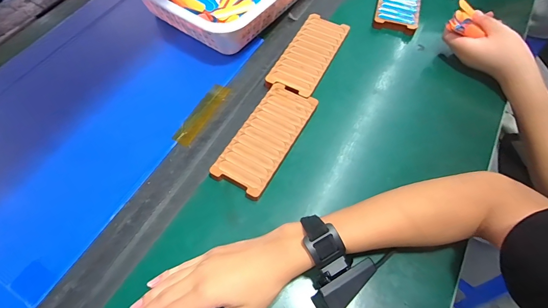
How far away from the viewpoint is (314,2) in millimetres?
594

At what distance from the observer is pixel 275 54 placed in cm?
52.5

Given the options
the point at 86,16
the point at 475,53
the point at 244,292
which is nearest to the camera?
the point at 244,292

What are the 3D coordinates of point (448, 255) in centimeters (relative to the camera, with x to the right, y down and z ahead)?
(20.3, 11.9, 37.4)

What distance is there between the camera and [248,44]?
53.2 centimetres

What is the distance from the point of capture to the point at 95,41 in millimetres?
563

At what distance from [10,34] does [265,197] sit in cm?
53.2

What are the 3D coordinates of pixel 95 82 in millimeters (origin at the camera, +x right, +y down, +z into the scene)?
(-286, -114, 515)

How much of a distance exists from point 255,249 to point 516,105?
0.44m

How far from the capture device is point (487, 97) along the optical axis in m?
0.49

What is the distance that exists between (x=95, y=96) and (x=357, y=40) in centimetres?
44.0

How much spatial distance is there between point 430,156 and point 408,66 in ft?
0.55

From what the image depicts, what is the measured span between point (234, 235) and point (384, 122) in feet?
0.88

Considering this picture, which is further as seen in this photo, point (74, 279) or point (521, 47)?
point (521, 47)

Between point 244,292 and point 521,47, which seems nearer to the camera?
point 244,292

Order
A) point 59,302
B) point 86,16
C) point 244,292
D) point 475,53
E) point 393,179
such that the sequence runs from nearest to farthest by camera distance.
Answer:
point 244,292, point 59,302, point 393,179, point 475,53, point 86,16

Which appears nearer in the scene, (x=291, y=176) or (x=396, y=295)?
(x=396, y=295)

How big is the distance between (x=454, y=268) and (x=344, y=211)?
142mm

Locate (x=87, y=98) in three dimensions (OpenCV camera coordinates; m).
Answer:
(-0.290, -0.087, 0.498)

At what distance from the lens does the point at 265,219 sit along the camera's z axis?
403mm

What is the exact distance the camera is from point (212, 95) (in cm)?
48.9

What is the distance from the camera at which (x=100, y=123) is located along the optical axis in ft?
1.56

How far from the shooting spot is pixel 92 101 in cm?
49.6
